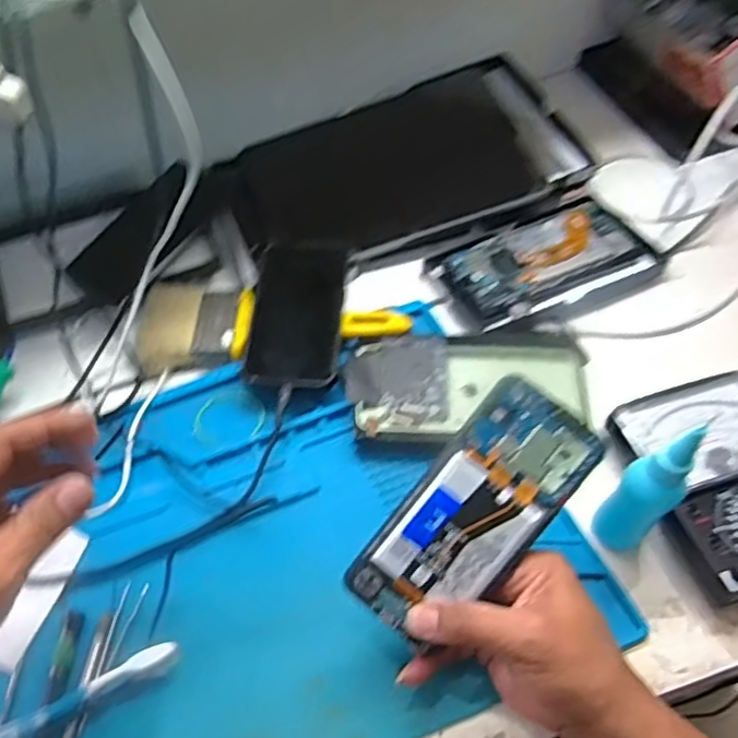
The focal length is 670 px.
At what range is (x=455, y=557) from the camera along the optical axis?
387mm

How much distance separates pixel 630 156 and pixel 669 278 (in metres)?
0.168

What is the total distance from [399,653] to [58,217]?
46.9 centimetres

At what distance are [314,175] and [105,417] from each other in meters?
0.328

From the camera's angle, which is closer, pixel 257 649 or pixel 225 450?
pixel 257 649

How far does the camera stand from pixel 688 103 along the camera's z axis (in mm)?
749

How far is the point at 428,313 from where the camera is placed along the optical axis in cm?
60.2

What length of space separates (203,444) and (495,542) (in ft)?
0.789

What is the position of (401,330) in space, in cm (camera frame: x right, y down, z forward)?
(2.2, -2.6, 57.0)

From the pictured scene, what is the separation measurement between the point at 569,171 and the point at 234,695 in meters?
0.557

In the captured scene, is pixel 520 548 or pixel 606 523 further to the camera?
pixel 606 523

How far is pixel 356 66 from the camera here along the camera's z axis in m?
0.788

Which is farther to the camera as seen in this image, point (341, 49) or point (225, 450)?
point (341, 49)

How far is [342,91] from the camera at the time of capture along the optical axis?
78.8 cm

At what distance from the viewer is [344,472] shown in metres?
0.505

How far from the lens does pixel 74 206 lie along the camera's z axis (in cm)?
60.3

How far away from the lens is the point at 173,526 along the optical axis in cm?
45.6

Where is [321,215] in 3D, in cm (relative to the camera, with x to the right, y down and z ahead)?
(-5.3, -14.3, 71.0)

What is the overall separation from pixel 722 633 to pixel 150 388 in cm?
44.7

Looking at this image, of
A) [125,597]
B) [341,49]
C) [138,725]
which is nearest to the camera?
[138,725]

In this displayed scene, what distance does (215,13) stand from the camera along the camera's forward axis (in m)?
0.695

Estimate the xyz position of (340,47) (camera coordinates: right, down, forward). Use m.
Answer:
(-0.039, -0.316, 0.775)

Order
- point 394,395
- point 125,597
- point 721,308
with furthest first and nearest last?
point 721,308 → point 394,395 → point 125,597
